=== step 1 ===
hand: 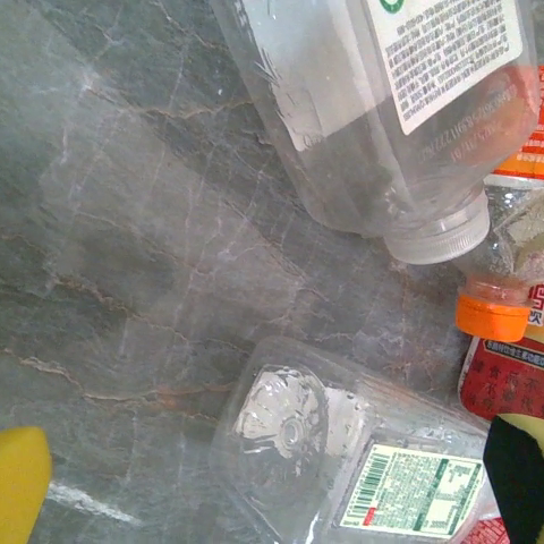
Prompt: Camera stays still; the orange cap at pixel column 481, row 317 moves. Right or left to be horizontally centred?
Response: left

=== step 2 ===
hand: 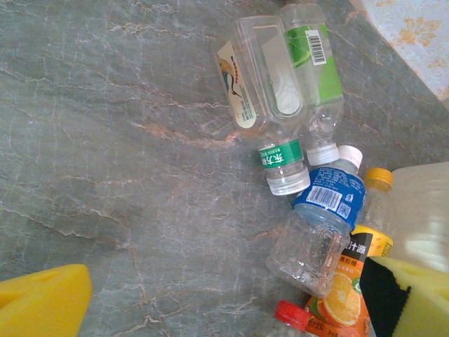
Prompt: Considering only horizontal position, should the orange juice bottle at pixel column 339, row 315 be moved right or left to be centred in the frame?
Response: left

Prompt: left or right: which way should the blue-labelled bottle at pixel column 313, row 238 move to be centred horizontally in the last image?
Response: left

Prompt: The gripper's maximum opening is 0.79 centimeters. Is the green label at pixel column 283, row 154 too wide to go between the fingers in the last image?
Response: Yes

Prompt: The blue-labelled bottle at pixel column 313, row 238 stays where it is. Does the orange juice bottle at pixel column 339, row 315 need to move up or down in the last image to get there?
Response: up

